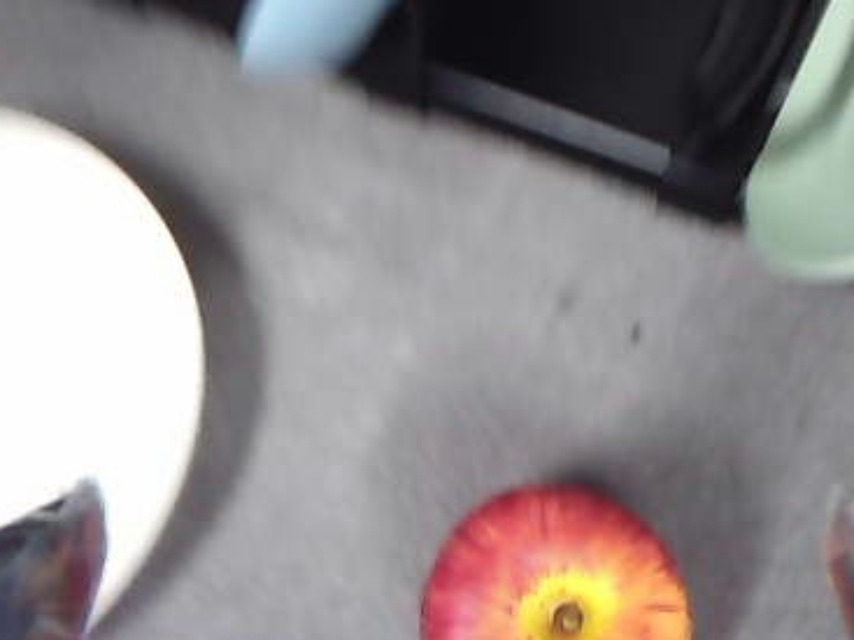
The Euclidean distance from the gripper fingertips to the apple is 0.131 metres.
